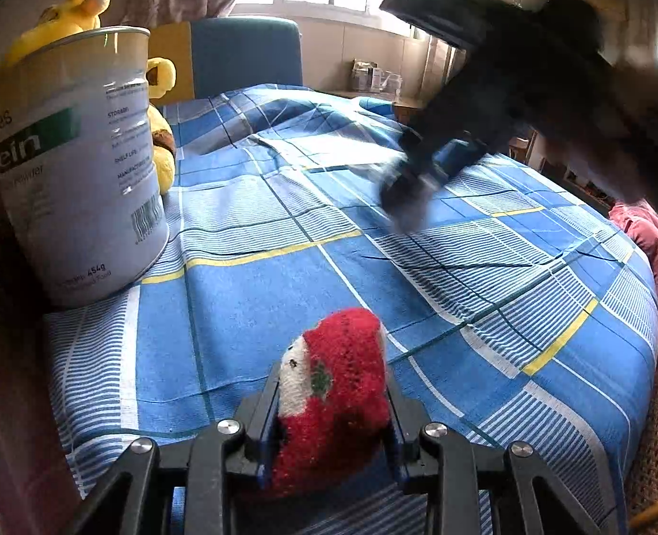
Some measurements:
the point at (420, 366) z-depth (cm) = 13
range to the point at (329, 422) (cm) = 8
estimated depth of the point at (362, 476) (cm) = 9
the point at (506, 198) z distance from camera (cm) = 35
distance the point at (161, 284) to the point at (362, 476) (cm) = 16
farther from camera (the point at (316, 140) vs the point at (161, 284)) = point at (316, 140)
